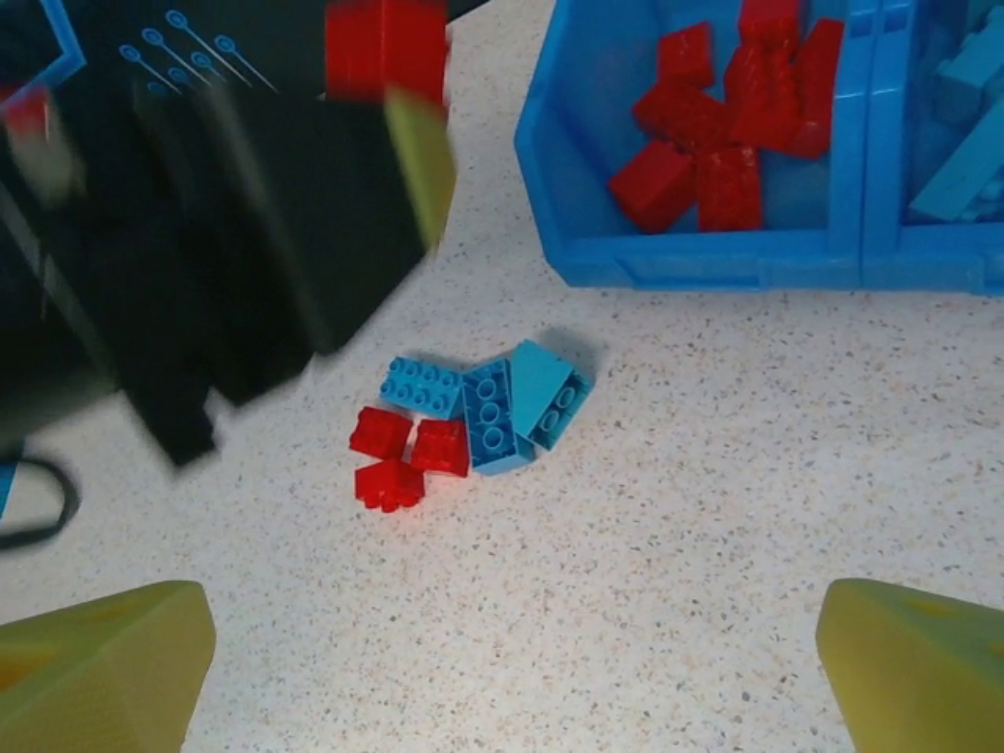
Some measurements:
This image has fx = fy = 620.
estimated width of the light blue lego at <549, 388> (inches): 1.6
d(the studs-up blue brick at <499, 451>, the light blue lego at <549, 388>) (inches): 1.9
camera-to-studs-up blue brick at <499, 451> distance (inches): 14.0
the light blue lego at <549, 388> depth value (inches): 13.3
